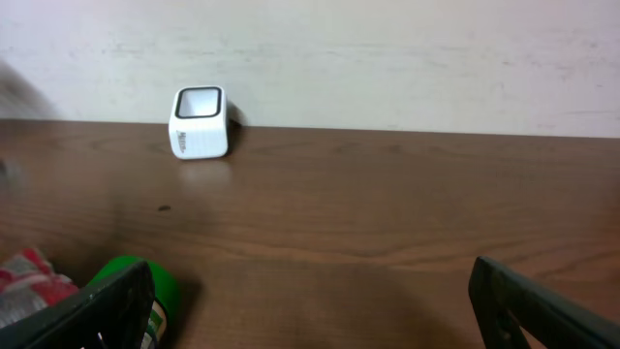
> Distance, please: fingertips to the green-lidded jar at 165,310.
A. 19.3 centimetres
B. 5.7 centimetres
C. 10.5 centimetres
A
